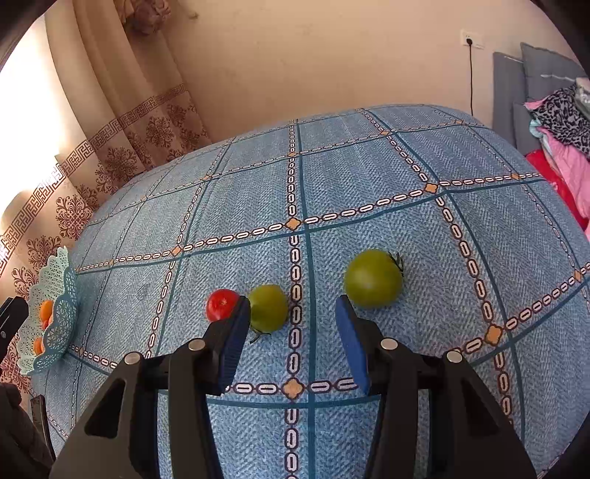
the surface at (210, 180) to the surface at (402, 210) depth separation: 123 mm
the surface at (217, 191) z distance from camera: 263 mm
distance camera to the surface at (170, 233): 239 mm
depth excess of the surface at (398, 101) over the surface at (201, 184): 614 mm
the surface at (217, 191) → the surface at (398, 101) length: 1118 mm
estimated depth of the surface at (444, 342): 101 mm
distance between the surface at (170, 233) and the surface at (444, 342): 277 mm
